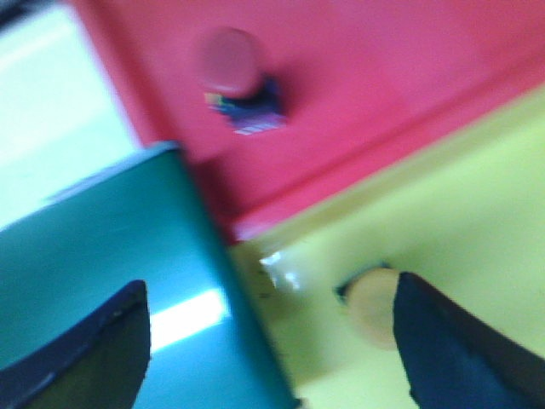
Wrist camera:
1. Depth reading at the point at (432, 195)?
277 mm
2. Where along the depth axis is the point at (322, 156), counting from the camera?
290 mm
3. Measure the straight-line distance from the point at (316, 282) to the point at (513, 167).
147 mm
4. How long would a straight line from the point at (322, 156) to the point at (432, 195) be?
77 mm
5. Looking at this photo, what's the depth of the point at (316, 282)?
279 mm
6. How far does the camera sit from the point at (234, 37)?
227 mm
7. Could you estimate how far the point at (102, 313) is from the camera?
93 mm
